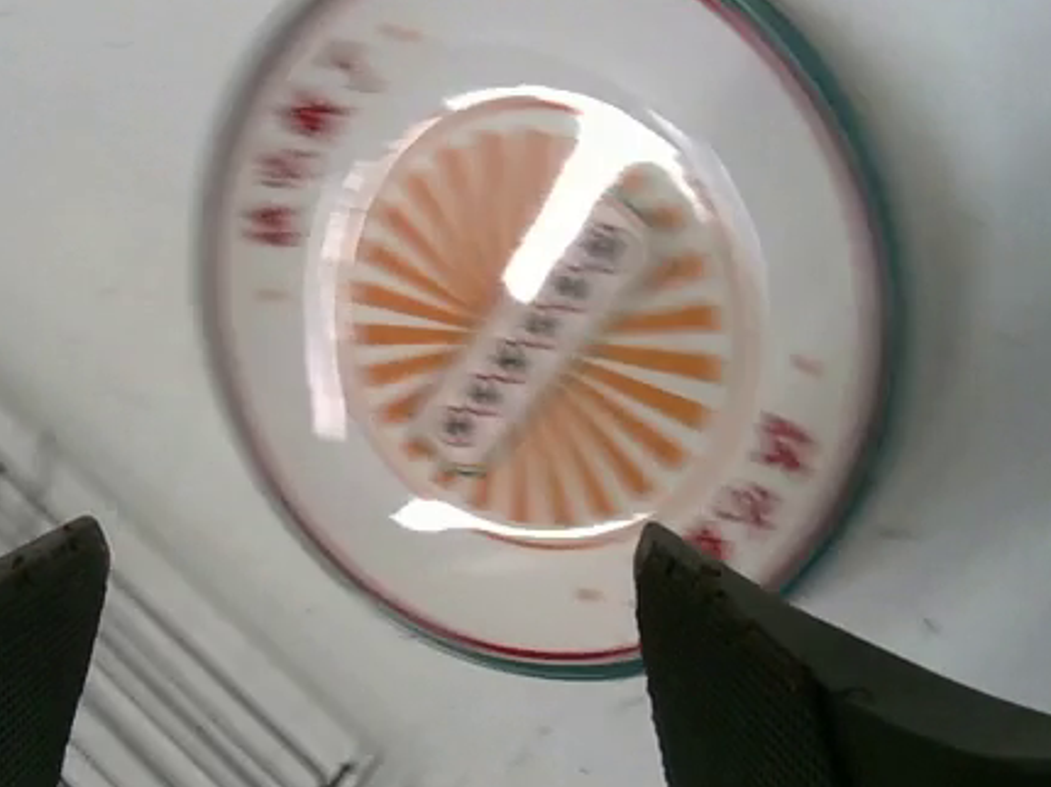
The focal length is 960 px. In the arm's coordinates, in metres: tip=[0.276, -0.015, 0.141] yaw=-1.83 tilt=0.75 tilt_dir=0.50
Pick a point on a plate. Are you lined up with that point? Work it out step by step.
Plate: at (546, 238)
Spot straight below the gripper: (645, 359)
Offset right in the picture: about -0.030 m
Offset up in the picture: about 0.027 m
Picture right, in the arm's axes = (cos(yaw), sin(yaw)) = (cos(-1.83), sin(-1.83)) = (-0.256, -0.967)
Picture up, in the arm's axes = (-sin(yaw), cos(yaw)) = (0.967, -0.256)
Move = offset right * picture right + offset up * picture up = -0.030 * (-0.256, -0.967) + 0.027 * (0.967, -0.256) = (0.034, 0.022) m
Target = tip + move = (0.276, -0.015) + (0.034, 0.022) = (0.310, 0.007) m
Length of the move = sqrt(0.034^2 + 0.022^2) = 0.040 m
Lined up (within 0.02 m)? 0.040 >= 0.02, so no
